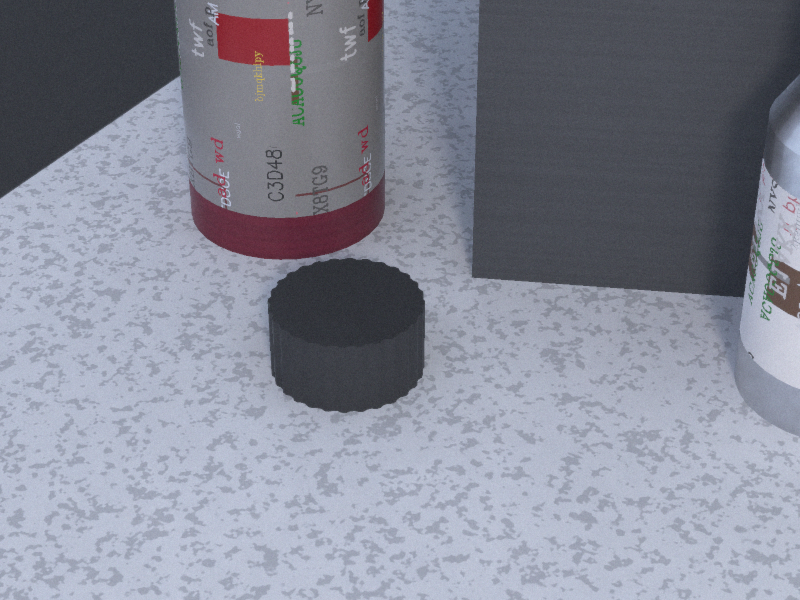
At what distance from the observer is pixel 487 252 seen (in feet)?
1.691

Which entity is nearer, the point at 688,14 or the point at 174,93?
the point at 688,14

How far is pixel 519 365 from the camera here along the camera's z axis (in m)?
0.485

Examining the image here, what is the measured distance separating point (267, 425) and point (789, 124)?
15.5 cm

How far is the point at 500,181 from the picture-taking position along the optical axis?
0.501 meters

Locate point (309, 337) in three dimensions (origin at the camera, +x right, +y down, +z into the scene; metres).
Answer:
(-0.024, 0.010, 0.459)

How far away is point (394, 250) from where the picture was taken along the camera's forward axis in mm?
533

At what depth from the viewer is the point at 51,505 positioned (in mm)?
438

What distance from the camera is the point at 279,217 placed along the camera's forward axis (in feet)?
1.707

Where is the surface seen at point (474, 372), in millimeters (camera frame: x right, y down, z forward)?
(21, 20, 483)

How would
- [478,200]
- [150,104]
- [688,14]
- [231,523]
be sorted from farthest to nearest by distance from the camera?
[150,104] > [478,200] > [688,14] > [231,523]

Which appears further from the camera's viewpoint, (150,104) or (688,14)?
(150,104)

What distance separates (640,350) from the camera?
1.611 feet

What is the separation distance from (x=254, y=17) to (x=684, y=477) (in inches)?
6.75

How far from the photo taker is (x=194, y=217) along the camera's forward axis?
21.42 inches

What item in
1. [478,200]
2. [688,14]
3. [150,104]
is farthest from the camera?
[150,104]

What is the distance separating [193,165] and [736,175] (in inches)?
6.37

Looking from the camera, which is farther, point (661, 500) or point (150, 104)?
point (150, 104)

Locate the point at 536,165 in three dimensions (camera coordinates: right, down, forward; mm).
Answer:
(39, -38, 496)

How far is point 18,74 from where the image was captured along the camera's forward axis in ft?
7.373

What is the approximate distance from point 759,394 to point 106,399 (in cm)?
17.5

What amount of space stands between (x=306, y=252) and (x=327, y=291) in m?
0.054

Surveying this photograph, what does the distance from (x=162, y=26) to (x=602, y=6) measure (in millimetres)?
1954
